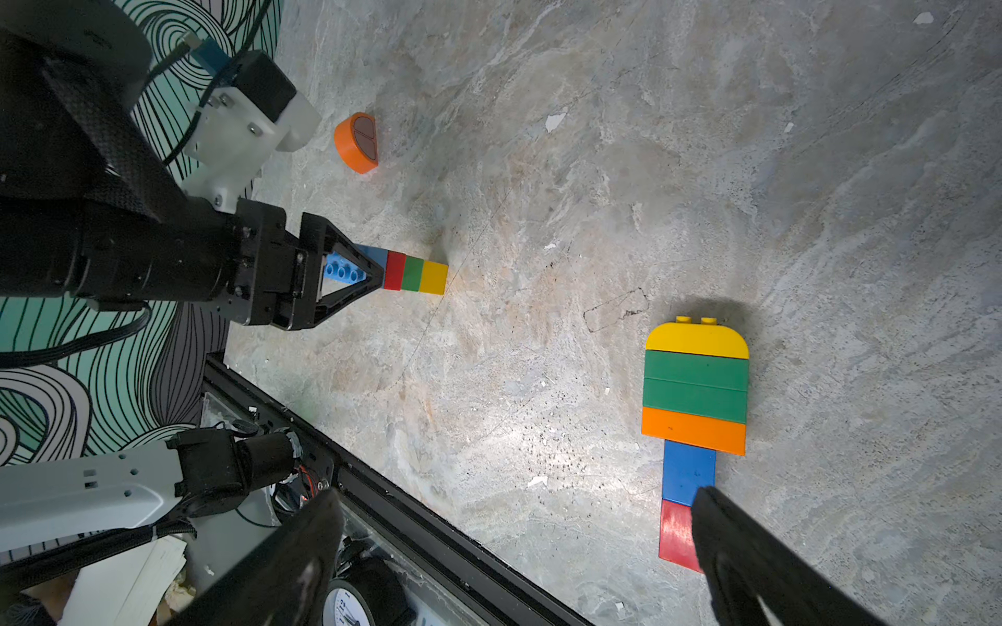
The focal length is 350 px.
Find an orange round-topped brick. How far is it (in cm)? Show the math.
Location: (356, 131)
Endpoints: (336, 145), (376, 141)
Apparent size = √((376 − 336)² + (145 − 141)²) = 40 px
Real size ≈ 4.8 cm
Distance = focal length × real size / apparent size = 350 × 4.8 / 40 = 42.0 cm
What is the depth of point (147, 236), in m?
0.175
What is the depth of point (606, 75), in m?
0.315
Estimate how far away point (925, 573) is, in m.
0.206
